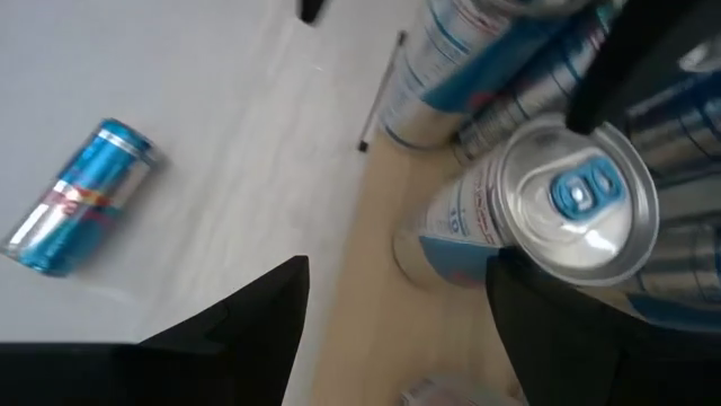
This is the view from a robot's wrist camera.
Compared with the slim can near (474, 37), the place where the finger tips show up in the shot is lower.
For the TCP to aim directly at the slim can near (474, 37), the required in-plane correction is 3.0 centimetres right and 6.8 centimetres up.
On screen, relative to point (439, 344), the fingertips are higher.
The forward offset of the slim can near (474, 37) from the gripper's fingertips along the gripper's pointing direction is 4.8 centimetres.
